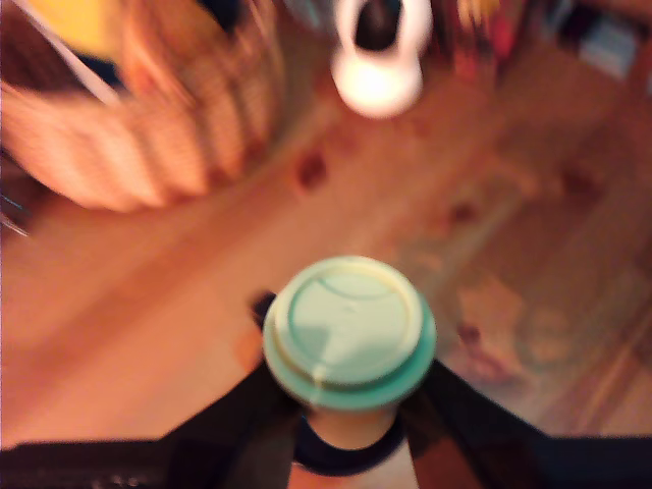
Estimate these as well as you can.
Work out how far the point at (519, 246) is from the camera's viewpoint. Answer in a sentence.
The distance from the camera to the point at (519, 246) comes out to 37.1cm.
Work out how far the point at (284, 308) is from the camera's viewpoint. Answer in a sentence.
The distance from the camera to the point at (284, 308) comes out to 9.1cm.
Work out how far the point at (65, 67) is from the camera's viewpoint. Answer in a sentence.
The distance from the camera to the point at (65, 67) comes out to 38.9cm.
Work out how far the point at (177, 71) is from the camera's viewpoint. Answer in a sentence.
The distance from the camera to the point at (177, 71) comes out to 29.6cm.
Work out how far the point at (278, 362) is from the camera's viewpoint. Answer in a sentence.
The distance from the camera to the point at (278, 362) comes out to 8.8cm.
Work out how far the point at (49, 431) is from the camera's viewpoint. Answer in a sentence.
The distance from the camera to the point at (49, 431) comes out to 30.6cm.
